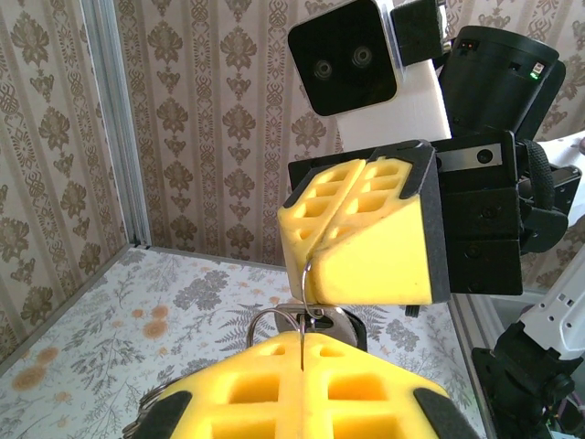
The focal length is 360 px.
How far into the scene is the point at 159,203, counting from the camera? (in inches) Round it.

33 in.

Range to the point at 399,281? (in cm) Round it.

10 cm.

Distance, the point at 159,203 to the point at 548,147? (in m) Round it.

0.77 m.

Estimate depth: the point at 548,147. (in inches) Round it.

11 in.

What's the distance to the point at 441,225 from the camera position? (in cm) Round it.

12 cm.

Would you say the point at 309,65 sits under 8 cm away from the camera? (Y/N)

N.

